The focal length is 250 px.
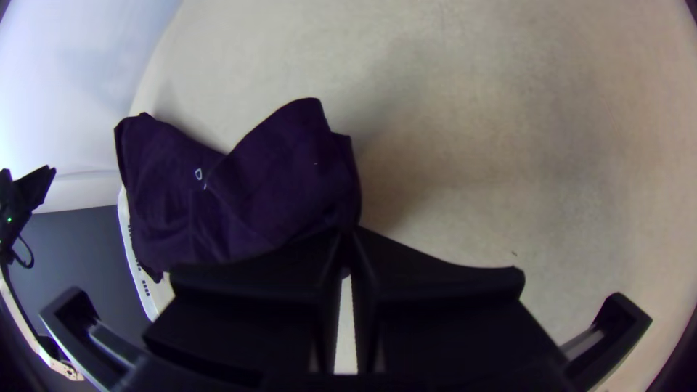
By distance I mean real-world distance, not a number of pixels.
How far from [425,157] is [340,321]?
0.425ft

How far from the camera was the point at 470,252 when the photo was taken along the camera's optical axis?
0.373 ft

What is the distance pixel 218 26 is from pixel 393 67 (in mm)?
225

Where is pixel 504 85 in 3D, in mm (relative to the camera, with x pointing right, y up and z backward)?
(77, 40, -101)

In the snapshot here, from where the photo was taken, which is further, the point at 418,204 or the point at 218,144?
the point at 218,144

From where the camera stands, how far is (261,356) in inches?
1.11

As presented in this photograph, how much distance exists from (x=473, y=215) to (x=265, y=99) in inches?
6.45

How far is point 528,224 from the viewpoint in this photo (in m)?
0.098

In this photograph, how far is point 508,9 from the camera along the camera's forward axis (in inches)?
3.69

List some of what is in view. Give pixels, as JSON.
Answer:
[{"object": "dark cloth", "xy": [276, 181]}]

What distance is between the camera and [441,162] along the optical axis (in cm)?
12.0

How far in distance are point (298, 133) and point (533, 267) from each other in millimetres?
137

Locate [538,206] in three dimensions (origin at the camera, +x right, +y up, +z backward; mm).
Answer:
(93, -20, -95)

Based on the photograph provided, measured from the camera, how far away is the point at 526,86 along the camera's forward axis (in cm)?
9.5

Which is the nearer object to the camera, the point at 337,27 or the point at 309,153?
the point at 309,153

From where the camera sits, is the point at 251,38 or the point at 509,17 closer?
the point at 509,17

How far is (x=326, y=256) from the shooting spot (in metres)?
0.064

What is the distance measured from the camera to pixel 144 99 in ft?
1.285
